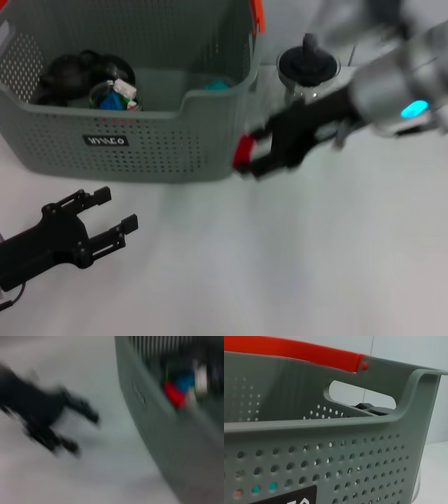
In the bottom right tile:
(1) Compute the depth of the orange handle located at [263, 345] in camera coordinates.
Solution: 46.5 centimetres
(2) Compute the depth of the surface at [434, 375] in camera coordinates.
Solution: 30.3 centimetres
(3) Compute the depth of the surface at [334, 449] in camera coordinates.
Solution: 24.0 centimetres
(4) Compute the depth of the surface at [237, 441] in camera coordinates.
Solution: 19.0 centimetres
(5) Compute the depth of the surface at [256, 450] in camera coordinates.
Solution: 20.0 centimetres
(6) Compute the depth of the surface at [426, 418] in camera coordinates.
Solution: 31.6 centimetres
